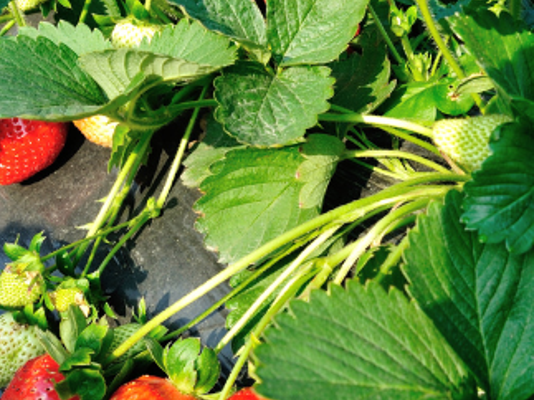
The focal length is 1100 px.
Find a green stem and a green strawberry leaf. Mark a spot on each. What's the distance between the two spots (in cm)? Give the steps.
Green stem: pixel (285, 240), depth: about 36.4 cm
Green strawberry leaf: pixel (364, 376), depth: about 30.1 cm
Offset across the image: about 3.3 cm
Depth offset = 36.4 - 30.1 = 6.3 cm
Straight-line distance = sqrt(offset across the image^2 + depth offset^2) = sqrt(3.3^2 + 6.3^2) = 7.1 cm
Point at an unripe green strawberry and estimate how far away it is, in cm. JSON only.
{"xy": [467, 139], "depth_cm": 34.4}
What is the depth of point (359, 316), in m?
0.310
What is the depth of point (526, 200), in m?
0.318
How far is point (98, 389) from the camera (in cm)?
38.0
